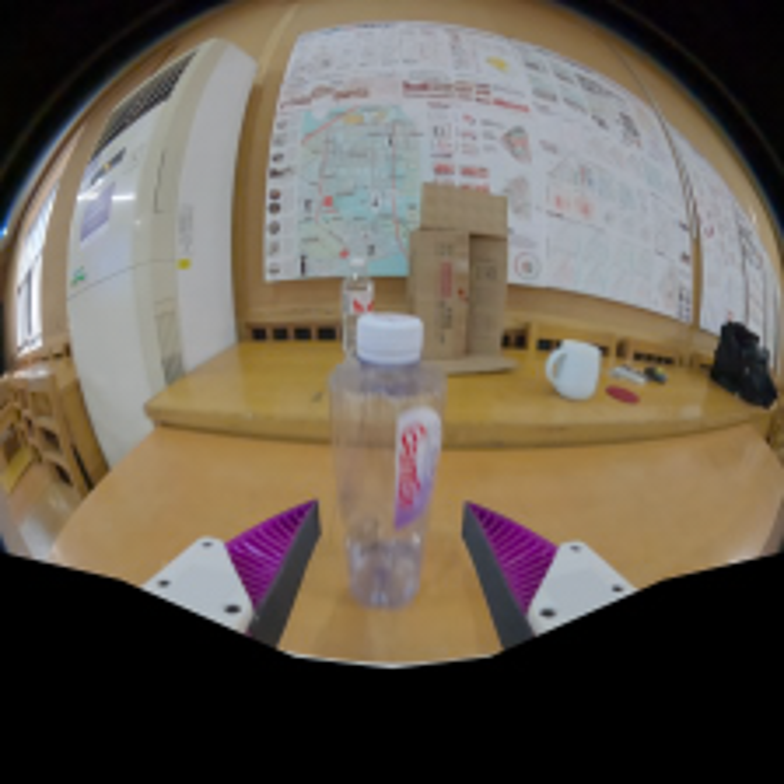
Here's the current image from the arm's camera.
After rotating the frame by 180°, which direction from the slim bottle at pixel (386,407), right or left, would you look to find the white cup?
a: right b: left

b

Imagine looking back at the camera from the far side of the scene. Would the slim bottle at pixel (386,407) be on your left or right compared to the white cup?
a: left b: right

b

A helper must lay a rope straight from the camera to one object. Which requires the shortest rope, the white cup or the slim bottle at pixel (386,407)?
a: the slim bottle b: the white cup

a

